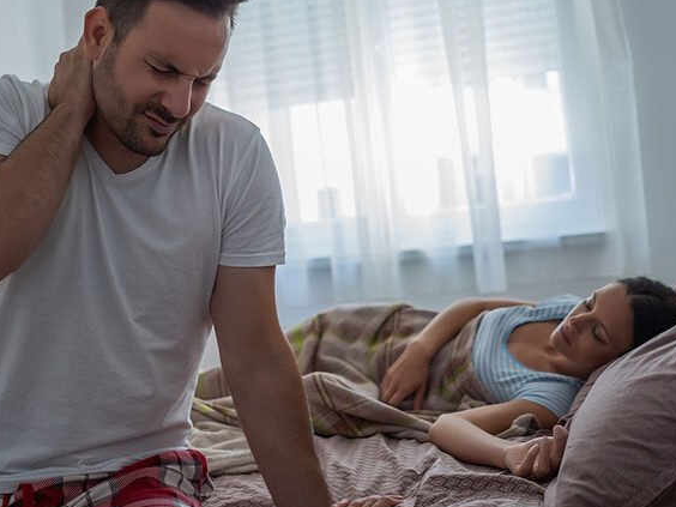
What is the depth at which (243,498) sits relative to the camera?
4.67 ft

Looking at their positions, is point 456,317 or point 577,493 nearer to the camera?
point 577,493

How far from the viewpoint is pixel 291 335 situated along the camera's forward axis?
235cm

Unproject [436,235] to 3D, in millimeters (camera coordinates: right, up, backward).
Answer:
(351, 66, -3157)

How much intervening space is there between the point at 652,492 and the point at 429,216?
82.6 inches

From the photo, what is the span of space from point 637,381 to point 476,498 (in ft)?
1.00

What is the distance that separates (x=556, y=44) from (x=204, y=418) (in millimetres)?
1889

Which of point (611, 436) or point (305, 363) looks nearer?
point (611, 436)

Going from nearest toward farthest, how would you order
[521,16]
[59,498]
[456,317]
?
[59,498], [456,317], [521,16]

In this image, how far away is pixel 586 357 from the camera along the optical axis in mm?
1879

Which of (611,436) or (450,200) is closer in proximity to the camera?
(611,436)

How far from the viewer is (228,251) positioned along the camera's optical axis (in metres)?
1.21

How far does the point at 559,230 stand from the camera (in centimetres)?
313

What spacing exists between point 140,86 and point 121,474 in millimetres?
508

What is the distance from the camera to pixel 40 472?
42.3 inches

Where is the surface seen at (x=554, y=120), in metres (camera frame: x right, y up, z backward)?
(0.75, 0.47, -3.11)

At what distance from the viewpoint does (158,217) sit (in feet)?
3.87

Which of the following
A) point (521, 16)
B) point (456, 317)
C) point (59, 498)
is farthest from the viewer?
point (521, 16)

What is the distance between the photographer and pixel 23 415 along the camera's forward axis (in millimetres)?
1108

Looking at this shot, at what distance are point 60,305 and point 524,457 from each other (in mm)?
782

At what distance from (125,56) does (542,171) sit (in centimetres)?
221

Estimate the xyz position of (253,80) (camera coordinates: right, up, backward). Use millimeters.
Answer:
(-325, 663, -3303)

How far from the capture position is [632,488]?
112 centimetres
